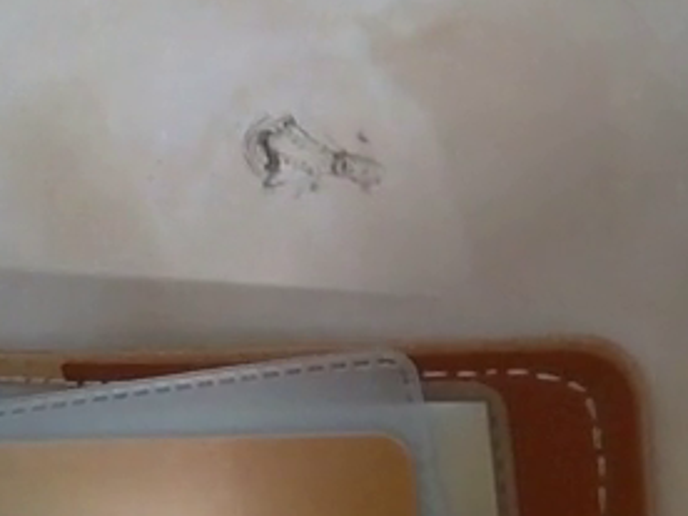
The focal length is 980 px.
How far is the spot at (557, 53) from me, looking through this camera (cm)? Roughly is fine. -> about 8 cm
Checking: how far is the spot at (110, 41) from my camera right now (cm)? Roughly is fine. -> about 10 cm
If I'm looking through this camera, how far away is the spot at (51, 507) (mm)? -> about 97 mm
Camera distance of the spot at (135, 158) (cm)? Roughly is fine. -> about 10 cm
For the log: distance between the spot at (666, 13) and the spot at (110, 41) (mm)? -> about 53 mm
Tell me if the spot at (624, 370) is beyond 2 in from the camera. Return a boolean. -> true
